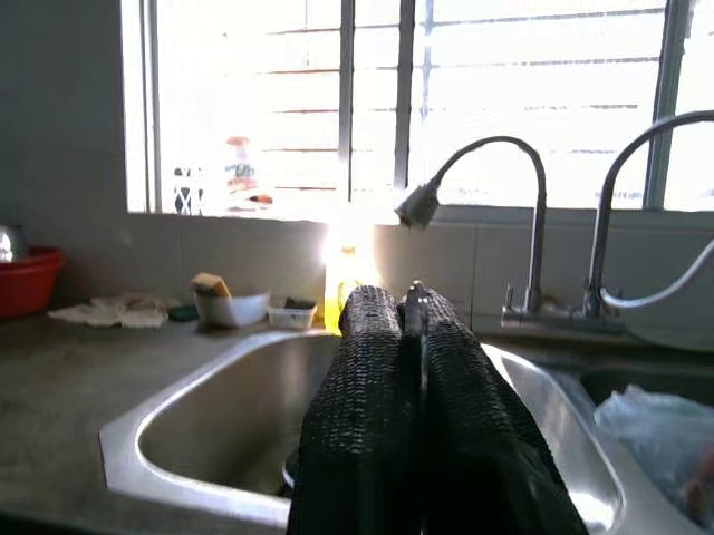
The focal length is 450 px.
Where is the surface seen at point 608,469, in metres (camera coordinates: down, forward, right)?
(0.190, 0.412, 0.230)

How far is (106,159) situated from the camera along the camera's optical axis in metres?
0.952

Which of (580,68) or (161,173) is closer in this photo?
(580,68)

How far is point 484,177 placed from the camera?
876mm

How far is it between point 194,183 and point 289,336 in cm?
52.8

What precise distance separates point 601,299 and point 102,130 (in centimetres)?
99.0

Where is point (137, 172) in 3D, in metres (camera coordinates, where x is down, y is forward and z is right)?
(-0.193, 0.974, -0.473)

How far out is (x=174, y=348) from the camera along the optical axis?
0.688 m

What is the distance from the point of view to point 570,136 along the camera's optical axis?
841 millimetres

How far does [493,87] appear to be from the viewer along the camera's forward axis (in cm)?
86.4

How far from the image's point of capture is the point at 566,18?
0.820m

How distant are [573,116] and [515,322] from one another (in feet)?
1.397

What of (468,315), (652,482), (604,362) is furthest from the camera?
(468,315)

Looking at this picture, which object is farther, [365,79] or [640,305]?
[365,79]

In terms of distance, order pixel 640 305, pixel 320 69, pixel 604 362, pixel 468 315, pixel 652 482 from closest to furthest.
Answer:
pixel 652 482, pixel 640 305, pixel 604 362, pixel 468 315, pixel 320 69

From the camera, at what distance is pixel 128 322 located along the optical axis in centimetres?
80.9

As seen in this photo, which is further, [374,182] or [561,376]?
[374,182]

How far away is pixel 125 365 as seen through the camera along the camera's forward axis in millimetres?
607

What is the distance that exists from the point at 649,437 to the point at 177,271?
0.837 meters

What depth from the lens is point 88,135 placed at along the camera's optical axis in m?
0.955

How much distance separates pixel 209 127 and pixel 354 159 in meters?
0.376

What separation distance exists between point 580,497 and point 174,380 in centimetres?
47.5

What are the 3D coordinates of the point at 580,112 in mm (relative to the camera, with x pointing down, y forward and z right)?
(-276, 832, 412)
